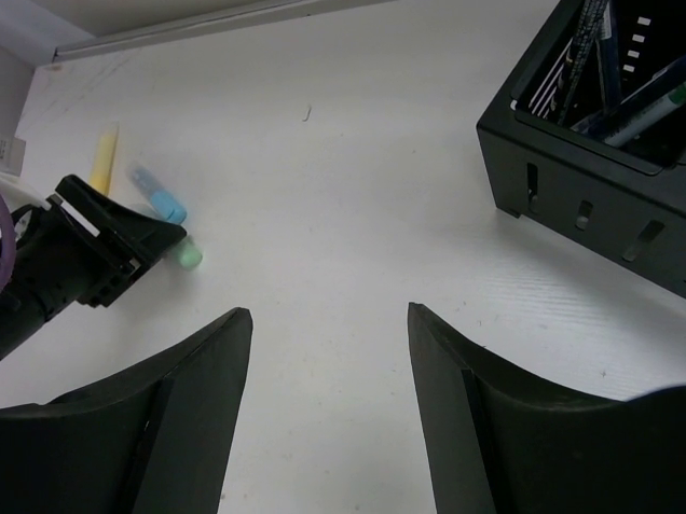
Relative to pixel column 642, row 265, pixel column 480, row 255 is further back by 7.6 centimeters.
Relative to pixel column 244, row 347, pixel column 70, row 319 is further back by 37.1 centimeters.
Relative to pixel column 631, row 49, pixel column 284, row 364 is further back by 14.8 centimeters.
Pixel column 173, row 426 is at a depth of 8.1 centimeters.
As the crow flies, pixel column 173, row 426 to pixel column 480, row 255 is 28.6 centimeters.
